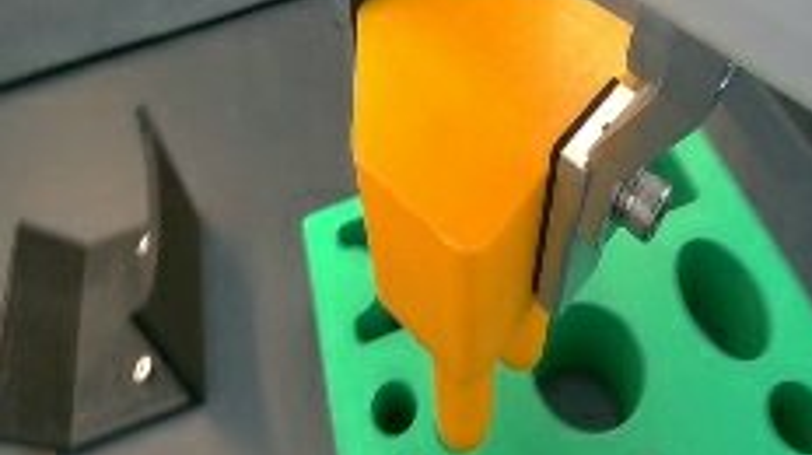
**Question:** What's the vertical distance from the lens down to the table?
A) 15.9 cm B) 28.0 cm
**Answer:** B

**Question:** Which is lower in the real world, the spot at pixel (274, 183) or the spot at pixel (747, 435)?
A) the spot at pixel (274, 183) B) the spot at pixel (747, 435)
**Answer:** A

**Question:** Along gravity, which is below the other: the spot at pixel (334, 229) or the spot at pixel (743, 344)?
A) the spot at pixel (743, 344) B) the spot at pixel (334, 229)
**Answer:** A

